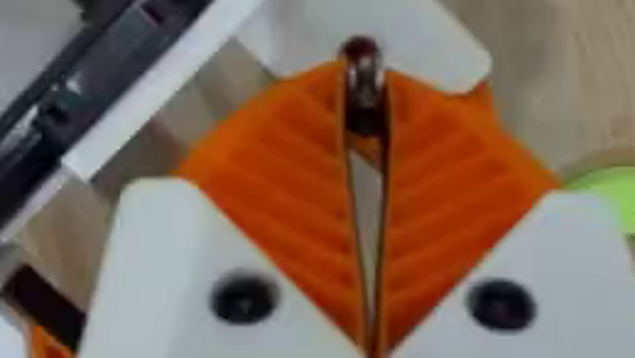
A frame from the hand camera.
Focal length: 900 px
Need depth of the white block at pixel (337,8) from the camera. It's about 0.206 meters away.
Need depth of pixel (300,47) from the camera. It's about 0.209 meters away.
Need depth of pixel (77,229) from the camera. It's about 0.423 meters away.
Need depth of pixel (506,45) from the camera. It's about 0.382 meters away.
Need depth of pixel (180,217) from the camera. It's about 0.132 meters away.
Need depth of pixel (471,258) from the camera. It's about 0.127 meters away.
